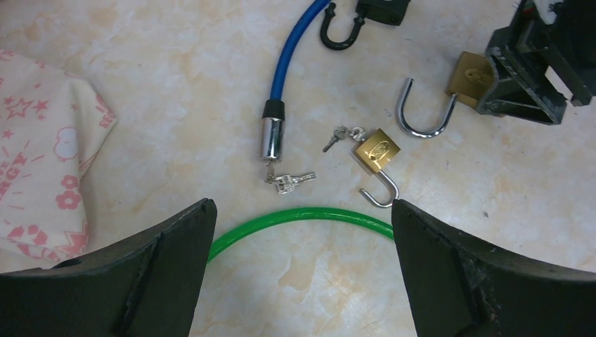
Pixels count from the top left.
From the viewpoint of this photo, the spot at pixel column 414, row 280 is 0.118 m away.
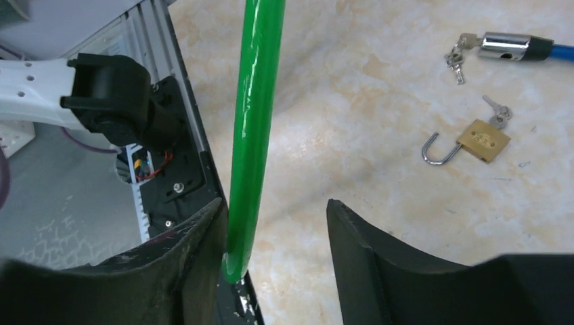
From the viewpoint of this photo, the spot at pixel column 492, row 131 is 0.290 m away.
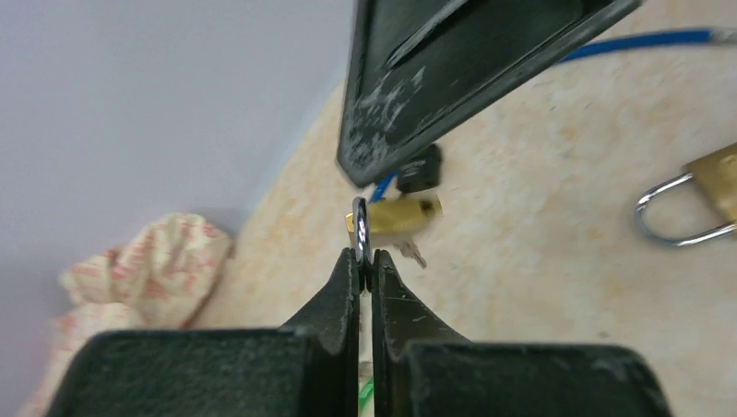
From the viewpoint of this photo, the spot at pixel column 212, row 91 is 0.614 m away.
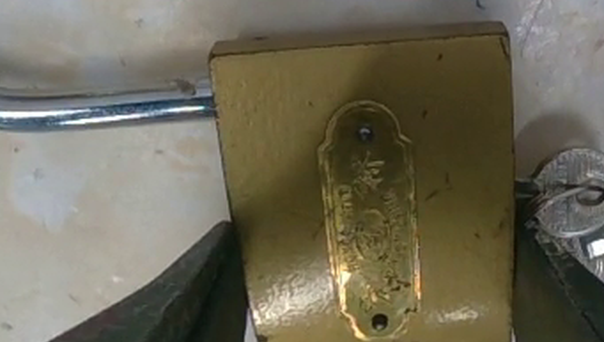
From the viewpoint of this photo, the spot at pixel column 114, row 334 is 0.095 m away.
